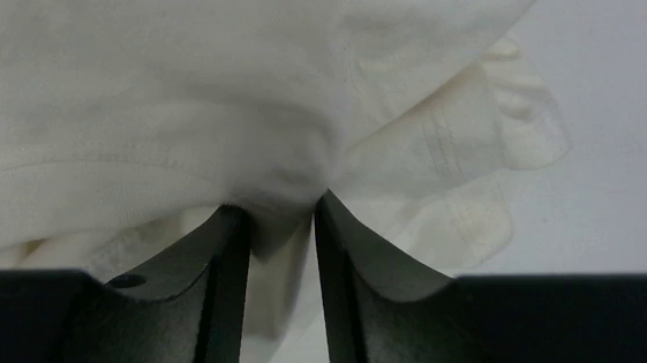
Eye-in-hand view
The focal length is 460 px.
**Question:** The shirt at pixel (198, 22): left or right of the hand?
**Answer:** left

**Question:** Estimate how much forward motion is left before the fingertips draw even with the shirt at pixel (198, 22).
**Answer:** 0.9 inches

